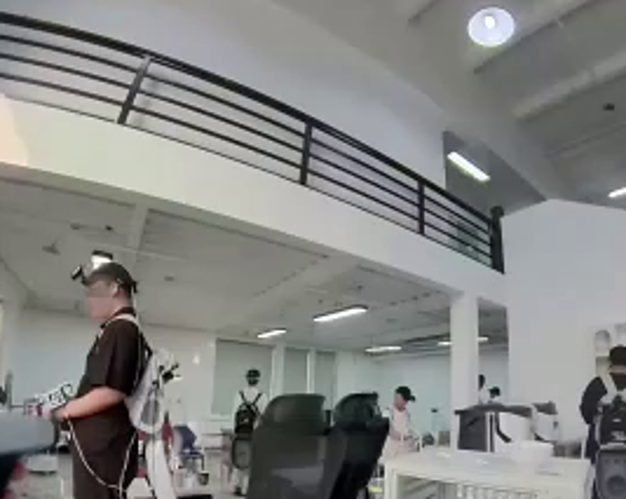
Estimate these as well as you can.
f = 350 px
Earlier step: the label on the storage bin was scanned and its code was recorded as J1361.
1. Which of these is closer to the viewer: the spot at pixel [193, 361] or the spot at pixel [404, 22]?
the spot at pixel [404, 22]
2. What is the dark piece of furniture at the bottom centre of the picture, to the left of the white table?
An office chair
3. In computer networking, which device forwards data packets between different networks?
A router
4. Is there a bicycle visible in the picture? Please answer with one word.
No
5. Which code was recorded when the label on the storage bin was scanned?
The recorded code was J1361.
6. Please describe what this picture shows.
The picture shows a bright indoor workspace beneath an upper level, where several people wearing caps and backpacks are standing among chairs and tables.
